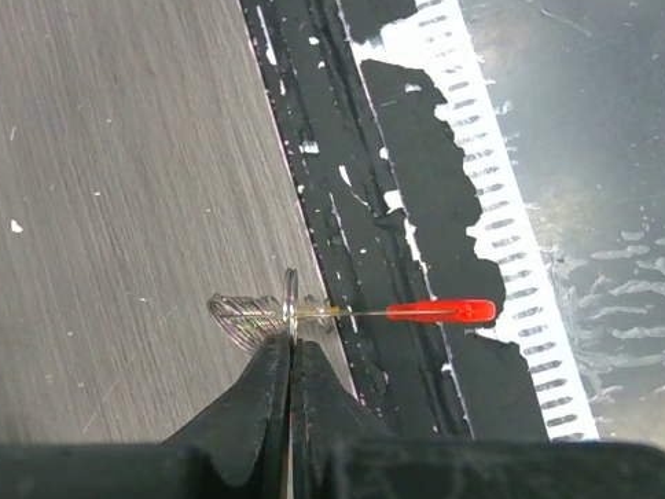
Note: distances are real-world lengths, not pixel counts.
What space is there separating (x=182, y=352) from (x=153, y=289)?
1.78 inches

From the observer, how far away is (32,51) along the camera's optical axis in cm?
40.0

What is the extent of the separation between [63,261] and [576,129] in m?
0.333

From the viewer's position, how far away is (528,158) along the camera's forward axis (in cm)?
36.2

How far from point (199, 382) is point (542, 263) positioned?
222mm

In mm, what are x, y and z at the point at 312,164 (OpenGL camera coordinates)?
(-13, 53, -375)

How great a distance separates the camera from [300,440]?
0.268ft

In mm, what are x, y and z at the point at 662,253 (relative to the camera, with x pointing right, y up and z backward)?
(189, -3, -351)

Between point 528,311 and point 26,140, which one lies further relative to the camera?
point 26,140

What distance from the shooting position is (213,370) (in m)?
0.372

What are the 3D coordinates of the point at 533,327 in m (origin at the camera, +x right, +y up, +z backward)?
(0.118, -0.046, -0.355)

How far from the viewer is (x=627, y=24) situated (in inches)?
14.28

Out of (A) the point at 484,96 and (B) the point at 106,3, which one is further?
(B) the point at 106,3

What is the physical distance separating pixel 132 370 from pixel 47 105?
0.620ft

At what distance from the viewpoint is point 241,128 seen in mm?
382

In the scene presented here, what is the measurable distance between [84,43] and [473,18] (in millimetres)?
254

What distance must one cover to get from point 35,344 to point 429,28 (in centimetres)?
32.7

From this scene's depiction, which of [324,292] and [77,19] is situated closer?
[324,292]

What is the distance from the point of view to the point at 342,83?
1.237ft

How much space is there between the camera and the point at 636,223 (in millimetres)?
354

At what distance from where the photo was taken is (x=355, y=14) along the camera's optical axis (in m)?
0.378
